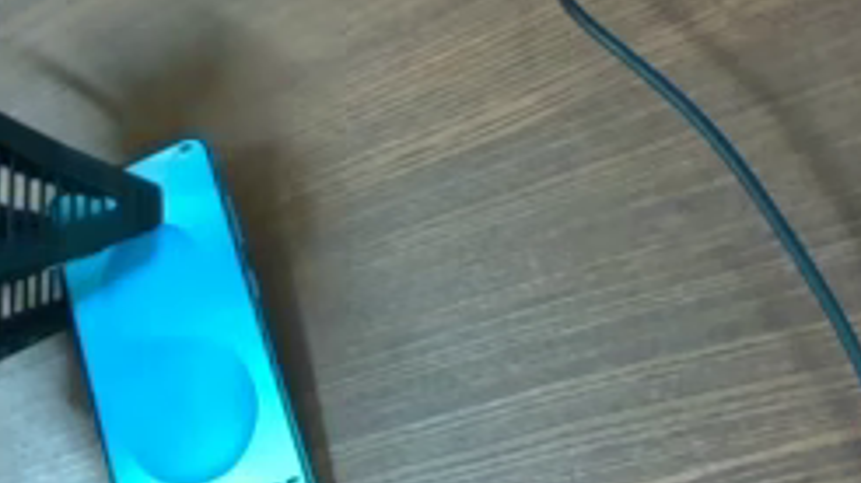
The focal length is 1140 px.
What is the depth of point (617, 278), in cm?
33.7
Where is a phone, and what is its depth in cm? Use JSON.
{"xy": [211, 470], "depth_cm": 36.4}
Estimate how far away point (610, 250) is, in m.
0.34
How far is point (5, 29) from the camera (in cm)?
51.8
